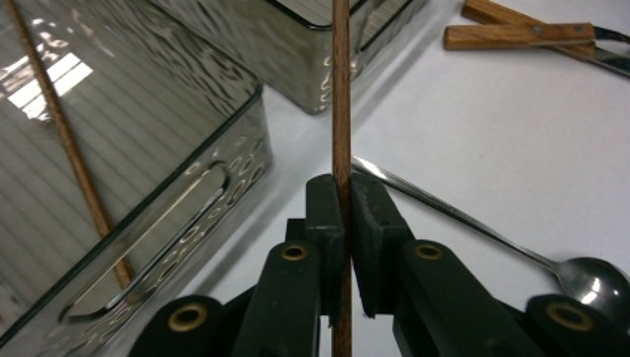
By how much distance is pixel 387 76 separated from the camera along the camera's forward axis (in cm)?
23.1

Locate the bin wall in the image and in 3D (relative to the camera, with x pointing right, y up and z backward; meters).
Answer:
(223, 134), at (-0.037, 0.018, -0.129)

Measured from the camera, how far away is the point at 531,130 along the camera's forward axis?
21.9 cm

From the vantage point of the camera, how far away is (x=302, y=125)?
21.5 centimetres

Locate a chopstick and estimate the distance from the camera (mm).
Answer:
(66,140), 198 mm

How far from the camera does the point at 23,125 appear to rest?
0.21 metres

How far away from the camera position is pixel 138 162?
20.0 centimetres

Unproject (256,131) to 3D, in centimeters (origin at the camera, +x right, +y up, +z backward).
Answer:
(-2.8, 2.3, -15.4)

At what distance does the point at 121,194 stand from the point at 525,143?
0.26 m

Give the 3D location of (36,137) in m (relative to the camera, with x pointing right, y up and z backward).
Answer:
(-0.178, 0.026, -0.204)

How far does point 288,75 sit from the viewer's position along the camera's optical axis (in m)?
0.19

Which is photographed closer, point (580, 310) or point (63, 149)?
point (580, 310)

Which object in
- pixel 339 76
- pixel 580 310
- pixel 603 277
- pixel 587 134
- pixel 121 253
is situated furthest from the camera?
pixel 587 134

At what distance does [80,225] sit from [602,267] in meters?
0.30

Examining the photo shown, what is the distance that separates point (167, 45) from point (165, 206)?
4.07 inches

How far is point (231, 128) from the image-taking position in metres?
0.13

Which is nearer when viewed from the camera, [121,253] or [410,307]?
[410,307]

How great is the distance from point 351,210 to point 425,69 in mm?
182

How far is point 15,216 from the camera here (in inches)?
7.36
